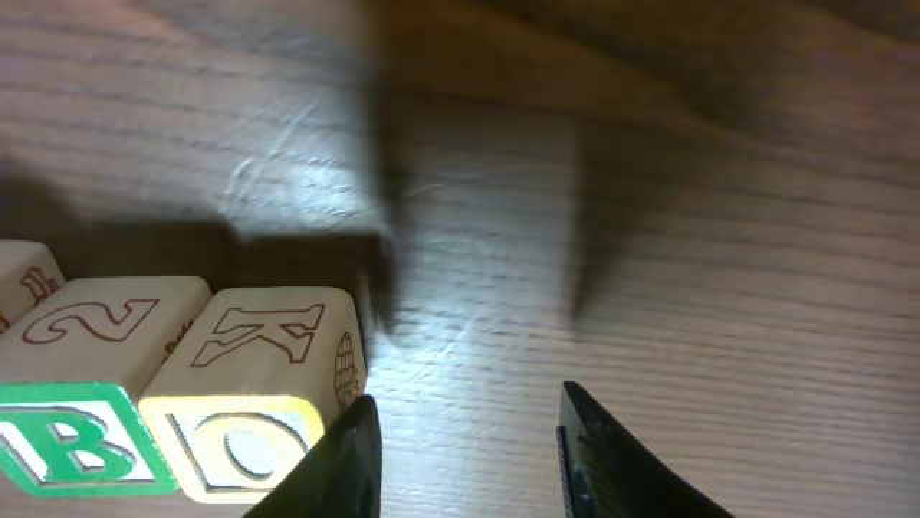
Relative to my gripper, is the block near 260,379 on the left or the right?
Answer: Left
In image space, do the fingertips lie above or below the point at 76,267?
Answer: Below
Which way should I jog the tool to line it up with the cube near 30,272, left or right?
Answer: Left
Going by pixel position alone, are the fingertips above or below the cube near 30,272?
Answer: Below
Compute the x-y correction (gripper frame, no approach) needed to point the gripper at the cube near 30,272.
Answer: 8.2 cm left, 3.1 cm up
